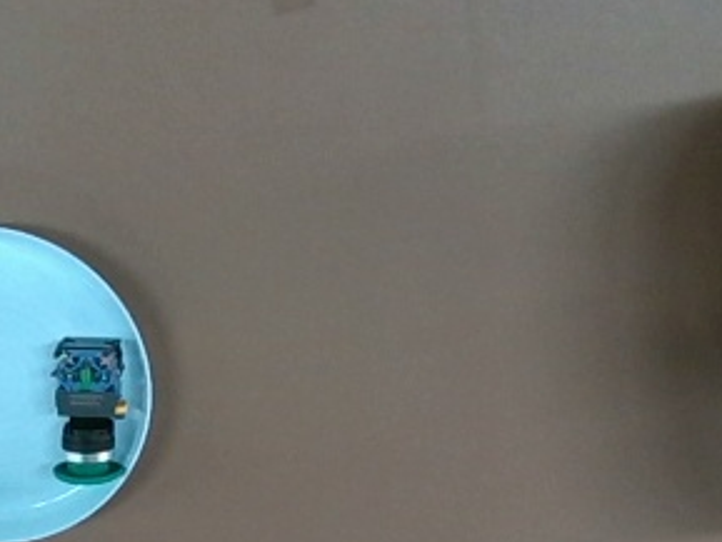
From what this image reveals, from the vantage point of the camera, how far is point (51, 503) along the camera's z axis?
1.777 ft

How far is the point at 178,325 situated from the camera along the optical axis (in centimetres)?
54.0

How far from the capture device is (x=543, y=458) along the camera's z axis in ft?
1.88

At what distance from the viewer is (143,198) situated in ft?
1.73

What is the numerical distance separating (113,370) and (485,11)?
277mm

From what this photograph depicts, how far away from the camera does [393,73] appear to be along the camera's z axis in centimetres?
53.0

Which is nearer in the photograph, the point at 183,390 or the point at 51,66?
the point at 51,66

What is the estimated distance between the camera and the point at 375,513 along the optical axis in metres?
0.57

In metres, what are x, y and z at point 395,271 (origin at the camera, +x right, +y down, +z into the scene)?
(0.018, 0.001, 0.547)

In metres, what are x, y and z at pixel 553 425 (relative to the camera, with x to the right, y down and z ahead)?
(0.110, 0.090, 0.570)

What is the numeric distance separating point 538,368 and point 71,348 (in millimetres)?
263

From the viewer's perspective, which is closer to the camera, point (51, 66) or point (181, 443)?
point (51, 66)

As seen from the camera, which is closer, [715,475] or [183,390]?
[183,390]

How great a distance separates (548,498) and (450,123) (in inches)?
8.90

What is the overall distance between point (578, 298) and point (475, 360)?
2.64 inches

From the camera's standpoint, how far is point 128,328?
0.52m

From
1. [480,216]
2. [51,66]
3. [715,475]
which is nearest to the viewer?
[51,66]

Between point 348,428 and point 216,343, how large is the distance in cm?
9.1

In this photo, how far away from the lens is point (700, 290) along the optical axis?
1.853 ft

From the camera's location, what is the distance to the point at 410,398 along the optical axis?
1.835 feet

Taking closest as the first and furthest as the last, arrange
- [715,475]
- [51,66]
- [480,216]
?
[51,66], [480,216], [715,475]

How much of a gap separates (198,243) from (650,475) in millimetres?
296

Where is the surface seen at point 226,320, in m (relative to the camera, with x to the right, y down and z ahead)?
(-0.077, 0.028, 0.543)
